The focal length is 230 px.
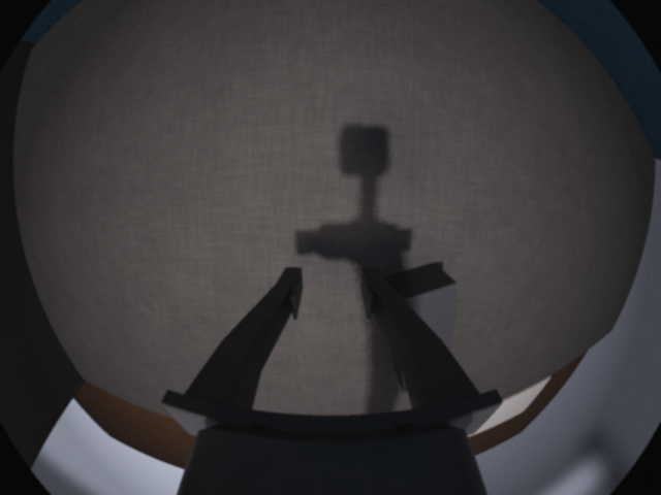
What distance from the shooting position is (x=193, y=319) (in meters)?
0.220

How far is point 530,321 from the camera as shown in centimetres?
26.9

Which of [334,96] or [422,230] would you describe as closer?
[334,96]

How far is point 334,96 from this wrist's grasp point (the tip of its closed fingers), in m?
0.142

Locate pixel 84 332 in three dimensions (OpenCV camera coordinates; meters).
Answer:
(-0.441, 0.153, 0.225)

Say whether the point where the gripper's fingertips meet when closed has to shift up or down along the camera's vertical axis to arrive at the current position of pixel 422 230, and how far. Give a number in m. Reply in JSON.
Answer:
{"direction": "up", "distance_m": 0.034}

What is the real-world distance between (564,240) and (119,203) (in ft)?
1.906

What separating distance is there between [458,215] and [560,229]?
20.8cm

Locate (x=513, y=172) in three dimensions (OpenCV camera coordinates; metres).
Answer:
(0.199, -0.081, 0.188)

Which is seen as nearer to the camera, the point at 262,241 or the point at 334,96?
the point at 334,96

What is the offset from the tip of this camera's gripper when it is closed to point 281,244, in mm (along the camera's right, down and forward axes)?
(-43, -20, 64)

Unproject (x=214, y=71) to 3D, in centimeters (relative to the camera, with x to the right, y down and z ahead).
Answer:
(-10.0, -15.2, 14.2)

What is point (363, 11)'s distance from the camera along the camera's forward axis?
0.130m

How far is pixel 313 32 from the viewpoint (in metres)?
0.137

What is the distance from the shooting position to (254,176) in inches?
6.99

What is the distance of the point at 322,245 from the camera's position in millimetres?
202

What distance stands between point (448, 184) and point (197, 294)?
26.9 centimetres

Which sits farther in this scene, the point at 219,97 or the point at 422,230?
the point at 422,230

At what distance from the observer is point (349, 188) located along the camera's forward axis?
18.6cm

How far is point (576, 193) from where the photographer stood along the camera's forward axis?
20.0 cm

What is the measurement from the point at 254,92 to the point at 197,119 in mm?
55

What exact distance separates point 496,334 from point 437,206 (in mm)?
232

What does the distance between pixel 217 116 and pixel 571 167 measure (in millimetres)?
438

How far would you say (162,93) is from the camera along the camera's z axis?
14.1 cm
